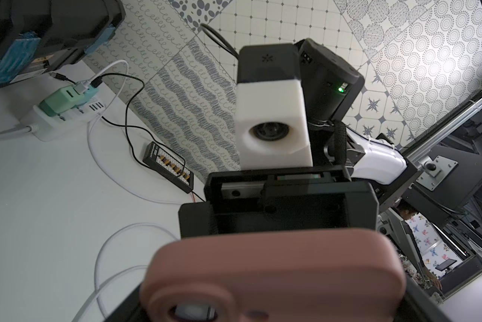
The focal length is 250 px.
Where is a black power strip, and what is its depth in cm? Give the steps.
Position in the image: (159, 159)
Edge pixels: (145, 149), (193, 183)
Size in pixels = √((193 − 145)² + (183 − 149)²) = 59 px
True size ≈ 13.7 cm
Distance = focal length × true size / size in pixels = 250 × 13.7 / 59 = 58.1 cm
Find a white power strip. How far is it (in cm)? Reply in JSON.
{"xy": [54, 126], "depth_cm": 38.7}
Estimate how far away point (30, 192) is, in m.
0.326
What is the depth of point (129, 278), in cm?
36.5
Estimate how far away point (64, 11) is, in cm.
34.9
